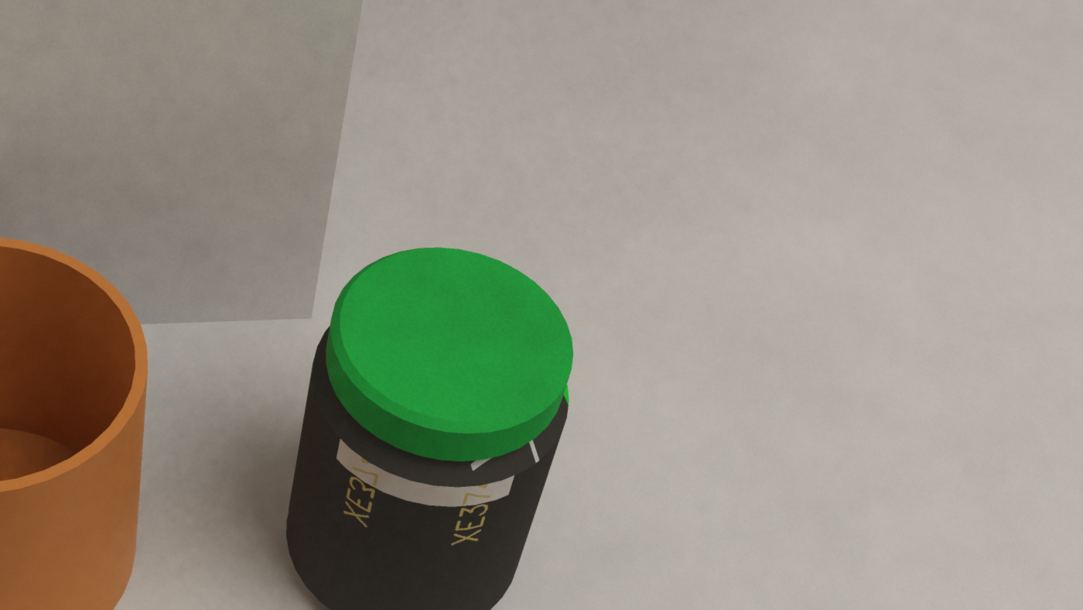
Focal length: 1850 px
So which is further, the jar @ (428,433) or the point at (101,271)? The point at (101,271)
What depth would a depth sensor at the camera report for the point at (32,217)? 0.52 m
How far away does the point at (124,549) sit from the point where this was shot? 0.49 m
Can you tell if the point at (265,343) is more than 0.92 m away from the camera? Nope
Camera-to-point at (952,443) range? 0.60 m
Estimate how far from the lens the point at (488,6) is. 0.71 m
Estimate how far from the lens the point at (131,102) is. 0.50 m
